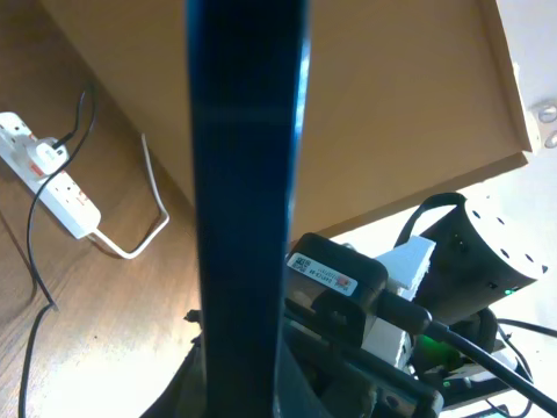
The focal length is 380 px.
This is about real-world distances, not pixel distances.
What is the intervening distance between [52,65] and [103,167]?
0.738 feet

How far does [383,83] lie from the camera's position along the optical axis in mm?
827

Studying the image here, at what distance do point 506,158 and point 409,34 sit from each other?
37.0 centimetres

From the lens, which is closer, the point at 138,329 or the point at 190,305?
the point at 138,329

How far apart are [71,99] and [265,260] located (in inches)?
31.57

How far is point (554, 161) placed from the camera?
2.23m

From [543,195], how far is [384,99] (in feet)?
6.51

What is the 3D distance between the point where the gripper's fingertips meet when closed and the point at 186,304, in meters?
0.71

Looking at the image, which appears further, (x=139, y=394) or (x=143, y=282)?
(x=143, y=282)

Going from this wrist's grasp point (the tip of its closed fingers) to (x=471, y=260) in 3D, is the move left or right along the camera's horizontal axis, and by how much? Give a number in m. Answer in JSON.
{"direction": "right", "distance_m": 0.117}

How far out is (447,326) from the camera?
247mm

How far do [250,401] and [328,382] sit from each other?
135mm

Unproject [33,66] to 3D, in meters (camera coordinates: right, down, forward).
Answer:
(-0.443, -0.257, 0.641)

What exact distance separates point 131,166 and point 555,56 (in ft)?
7.17

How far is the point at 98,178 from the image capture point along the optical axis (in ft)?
2.21

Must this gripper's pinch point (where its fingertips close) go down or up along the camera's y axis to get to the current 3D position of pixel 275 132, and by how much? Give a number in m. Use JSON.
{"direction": "up", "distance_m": 0.043}

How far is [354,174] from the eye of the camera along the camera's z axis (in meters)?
0.93

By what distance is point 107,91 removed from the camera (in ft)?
2.79

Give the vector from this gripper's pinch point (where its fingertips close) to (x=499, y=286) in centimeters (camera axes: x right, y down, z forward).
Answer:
(13.2, 0.9, 12.5)

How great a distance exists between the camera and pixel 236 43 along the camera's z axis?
41mm

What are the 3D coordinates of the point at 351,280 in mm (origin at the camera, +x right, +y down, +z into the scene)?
(30, 30, 160)

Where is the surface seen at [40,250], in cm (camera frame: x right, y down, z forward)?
(-32.4, 5.6, 48.4)

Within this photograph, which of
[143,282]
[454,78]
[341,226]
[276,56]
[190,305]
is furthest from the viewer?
[341,226]

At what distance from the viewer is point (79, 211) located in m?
0.55

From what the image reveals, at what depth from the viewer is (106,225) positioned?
63.6cm

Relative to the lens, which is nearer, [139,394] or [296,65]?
[296,65]

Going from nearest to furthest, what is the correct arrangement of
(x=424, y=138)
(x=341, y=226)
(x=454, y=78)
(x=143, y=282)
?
(x=143, y=282) → (x=454, y=78) → (x=424, y=138) → (x=341, y=226)
